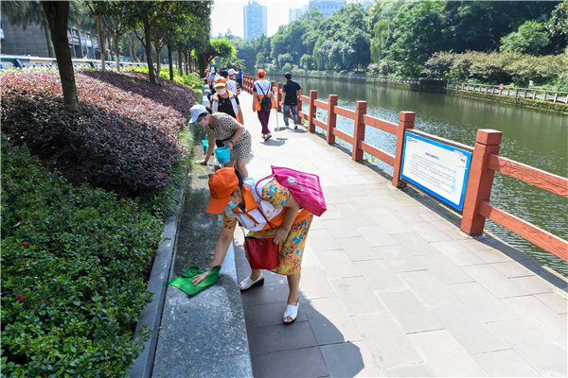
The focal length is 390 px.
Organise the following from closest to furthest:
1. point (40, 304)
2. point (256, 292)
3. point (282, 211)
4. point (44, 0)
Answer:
point (40, 304), point (282, 211), point (256, 292), point (44, 0)

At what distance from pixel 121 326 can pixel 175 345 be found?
1.18ft

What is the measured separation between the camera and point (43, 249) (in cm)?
271

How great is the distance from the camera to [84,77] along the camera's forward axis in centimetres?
873

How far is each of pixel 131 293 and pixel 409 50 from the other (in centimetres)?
5479

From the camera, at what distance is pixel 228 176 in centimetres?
243

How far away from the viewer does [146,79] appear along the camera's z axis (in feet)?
45.7

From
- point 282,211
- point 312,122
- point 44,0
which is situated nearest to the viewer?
point 282,211

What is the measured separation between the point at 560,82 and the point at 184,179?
32.9 m

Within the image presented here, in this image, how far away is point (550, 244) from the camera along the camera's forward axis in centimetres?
369

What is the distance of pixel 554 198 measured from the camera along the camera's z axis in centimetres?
798

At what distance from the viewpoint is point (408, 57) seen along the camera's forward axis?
51.0m

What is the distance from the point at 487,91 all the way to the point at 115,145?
113 ft

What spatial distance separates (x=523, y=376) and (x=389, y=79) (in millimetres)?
54657

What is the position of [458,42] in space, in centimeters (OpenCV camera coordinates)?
(2244, -1891, 4972)

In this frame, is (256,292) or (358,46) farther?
(358,46)

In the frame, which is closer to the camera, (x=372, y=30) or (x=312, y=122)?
(x=312, y=122)

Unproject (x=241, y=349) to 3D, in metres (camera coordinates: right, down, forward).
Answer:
(-0.27, 1.04, 2.52)

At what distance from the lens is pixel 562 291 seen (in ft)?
11.7

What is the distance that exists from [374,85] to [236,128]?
4946 cm

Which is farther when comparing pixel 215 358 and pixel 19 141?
pixel 19 141

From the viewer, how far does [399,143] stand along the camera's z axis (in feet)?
20.4

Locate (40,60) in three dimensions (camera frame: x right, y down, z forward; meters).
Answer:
(-13.00, -6.84, 20.64)
